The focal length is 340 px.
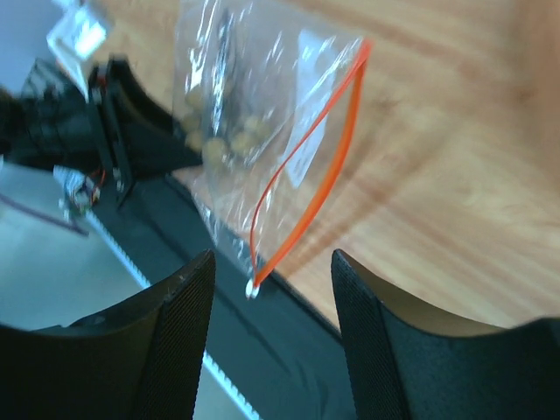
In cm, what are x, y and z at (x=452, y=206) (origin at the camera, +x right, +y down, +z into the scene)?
(15.3, -0.1, 29.2)

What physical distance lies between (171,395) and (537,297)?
286 millimetres

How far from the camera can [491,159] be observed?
0.926 ft

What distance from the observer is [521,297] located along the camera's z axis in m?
0.262

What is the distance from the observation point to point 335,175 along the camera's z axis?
0.331 m

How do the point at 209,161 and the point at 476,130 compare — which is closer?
the point at 476,130

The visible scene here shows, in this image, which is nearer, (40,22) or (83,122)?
(83,122)

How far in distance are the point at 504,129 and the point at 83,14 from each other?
35.8cm

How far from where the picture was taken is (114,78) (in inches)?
13.20

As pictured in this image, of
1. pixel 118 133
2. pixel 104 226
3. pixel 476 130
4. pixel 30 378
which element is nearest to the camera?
pixel 30 378

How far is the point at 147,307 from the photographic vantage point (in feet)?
0.267

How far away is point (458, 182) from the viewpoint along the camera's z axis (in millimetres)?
292

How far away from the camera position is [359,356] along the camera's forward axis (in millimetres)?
102

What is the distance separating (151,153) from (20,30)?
0.507 m

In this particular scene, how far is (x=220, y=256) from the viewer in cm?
39.7

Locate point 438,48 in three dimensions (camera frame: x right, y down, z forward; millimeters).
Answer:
(151, -149, 311)

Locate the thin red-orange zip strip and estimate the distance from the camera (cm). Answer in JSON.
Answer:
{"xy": [305, 165], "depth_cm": 36.1}

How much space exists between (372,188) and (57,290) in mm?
499
